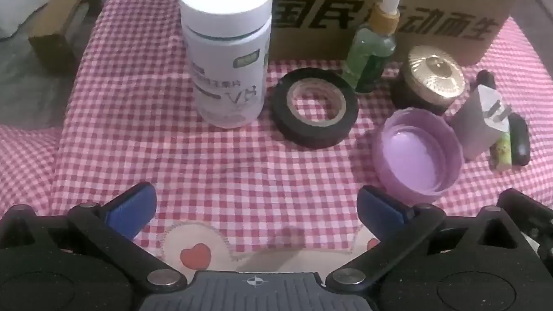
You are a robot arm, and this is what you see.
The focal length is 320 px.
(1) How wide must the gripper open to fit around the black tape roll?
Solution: 6.2cm
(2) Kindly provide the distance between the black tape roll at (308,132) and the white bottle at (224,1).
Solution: 10.6cm
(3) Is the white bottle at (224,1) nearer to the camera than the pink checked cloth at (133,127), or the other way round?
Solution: the white bottle
